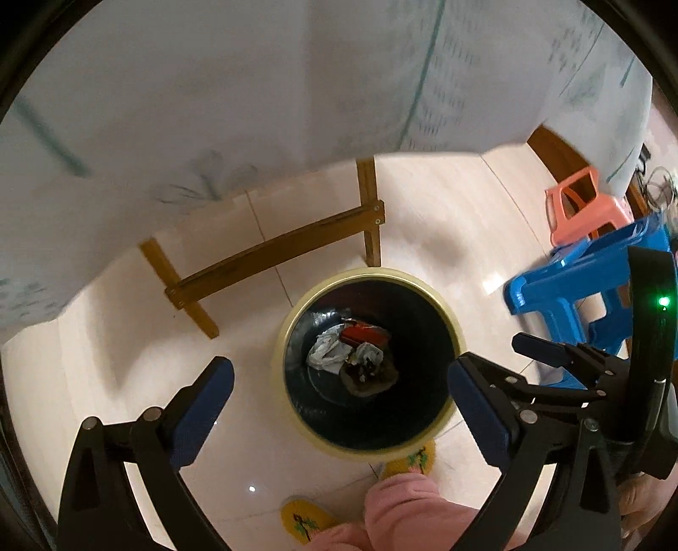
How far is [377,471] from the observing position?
454 mm

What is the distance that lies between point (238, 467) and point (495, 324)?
27.21 inches

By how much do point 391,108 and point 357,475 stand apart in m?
0.595

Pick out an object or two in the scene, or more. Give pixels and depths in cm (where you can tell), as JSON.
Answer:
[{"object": "orange stool", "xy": [581, 207]}, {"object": "red packet", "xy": [362, 335], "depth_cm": 48.7}, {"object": "brown scrap", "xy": [369, 377], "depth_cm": 46.4}, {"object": "white cloth", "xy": [212, 105], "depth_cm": 4.8}]

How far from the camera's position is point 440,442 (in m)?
0.479

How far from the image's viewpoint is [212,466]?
0.423m

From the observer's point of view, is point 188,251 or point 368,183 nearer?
point 368,183

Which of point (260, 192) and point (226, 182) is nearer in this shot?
point (226, 182)

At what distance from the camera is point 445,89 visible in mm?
69

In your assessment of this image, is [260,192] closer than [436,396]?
No

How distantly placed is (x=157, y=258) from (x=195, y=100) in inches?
14.88

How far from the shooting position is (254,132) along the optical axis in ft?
0.211

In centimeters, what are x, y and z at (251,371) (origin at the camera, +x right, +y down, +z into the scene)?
(-17.6, 17.2, 49.5)

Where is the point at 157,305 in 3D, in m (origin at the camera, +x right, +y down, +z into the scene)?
(-0.422, 0.044, 0.507)

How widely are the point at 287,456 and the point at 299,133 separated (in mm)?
557

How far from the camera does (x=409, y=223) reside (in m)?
0.620

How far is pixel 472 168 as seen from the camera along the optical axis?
712 millimetres

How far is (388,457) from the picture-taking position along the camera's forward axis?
9.87 inches
